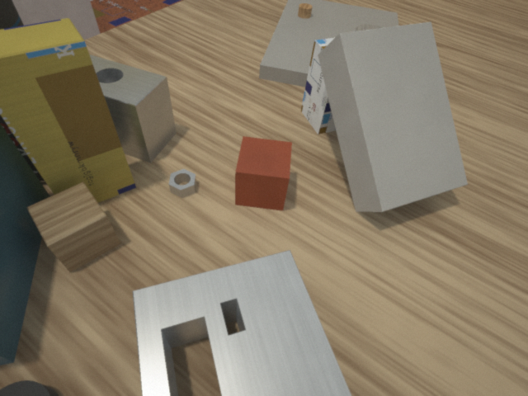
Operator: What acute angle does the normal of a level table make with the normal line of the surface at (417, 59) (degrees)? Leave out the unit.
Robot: 38
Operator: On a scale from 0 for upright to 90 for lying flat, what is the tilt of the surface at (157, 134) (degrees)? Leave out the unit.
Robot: 0
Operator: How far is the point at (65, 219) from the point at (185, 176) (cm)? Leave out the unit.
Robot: 9.1
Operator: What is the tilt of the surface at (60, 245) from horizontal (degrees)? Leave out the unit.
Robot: 90
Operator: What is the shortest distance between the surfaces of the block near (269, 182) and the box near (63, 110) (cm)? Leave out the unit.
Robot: 7.9
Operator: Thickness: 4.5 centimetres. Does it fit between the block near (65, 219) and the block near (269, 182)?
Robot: yes
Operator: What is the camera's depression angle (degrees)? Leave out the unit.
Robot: 51
